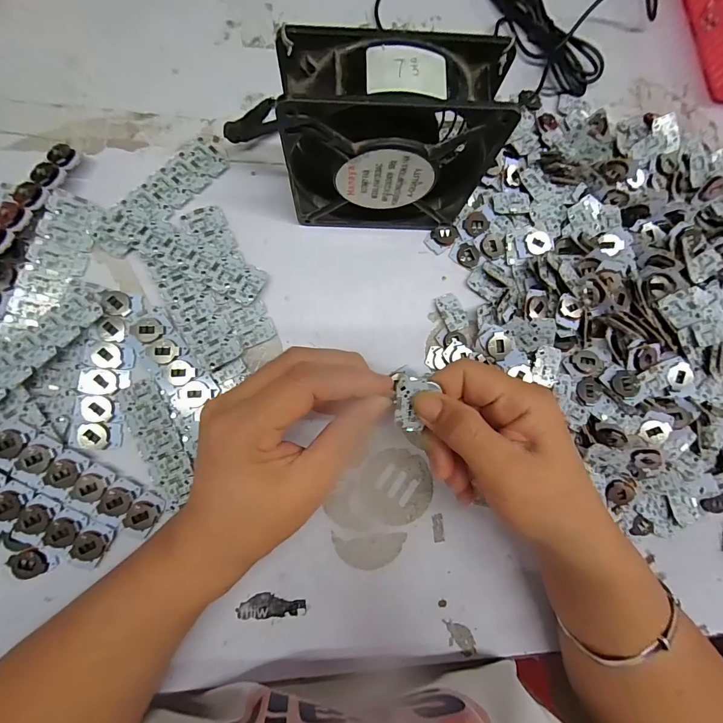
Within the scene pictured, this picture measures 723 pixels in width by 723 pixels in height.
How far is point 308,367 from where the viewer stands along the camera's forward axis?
0.557ft

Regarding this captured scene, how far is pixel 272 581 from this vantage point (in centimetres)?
25.3

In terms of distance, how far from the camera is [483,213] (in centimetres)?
28.9

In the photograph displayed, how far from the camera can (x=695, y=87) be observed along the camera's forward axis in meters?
0.342

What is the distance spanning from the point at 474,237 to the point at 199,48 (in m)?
0.264

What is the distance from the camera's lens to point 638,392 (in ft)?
0.849

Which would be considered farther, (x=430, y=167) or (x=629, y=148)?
(x=629, y=148)

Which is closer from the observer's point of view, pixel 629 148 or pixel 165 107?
pixel 165 107

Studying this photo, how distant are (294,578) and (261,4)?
45.2cm

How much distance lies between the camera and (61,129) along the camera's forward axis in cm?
27.1

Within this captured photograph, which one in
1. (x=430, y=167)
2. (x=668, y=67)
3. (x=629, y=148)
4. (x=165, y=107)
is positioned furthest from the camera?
(x=668, y=67)

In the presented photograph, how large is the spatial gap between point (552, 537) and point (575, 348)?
6.13 inches

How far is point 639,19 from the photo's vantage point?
0.340 meters

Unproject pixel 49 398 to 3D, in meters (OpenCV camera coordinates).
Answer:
(-0.209, 0.024, 0.243)

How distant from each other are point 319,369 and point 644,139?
1.151 ft

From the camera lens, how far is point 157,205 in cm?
26.6

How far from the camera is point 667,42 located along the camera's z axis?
1.130ft

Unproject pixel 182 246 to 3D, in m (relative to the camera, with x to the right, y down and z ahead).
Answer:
(-0.128, -0.082, 0.259)

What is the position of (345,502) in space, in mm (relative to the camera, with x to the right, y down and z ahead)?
(-12, 103, 265)

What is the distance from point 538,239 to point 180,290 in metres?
0.274

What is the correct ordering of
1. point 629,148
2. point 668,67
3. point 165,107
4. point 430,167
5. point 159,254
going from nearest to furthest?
point 430,167 < point 159,254 < point 165,107 < point 629,148 < point 668,67

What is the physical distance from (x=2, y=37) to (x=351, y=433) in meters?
0.395

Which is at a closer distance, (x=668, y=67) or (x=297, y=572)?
(x=297, y=572)
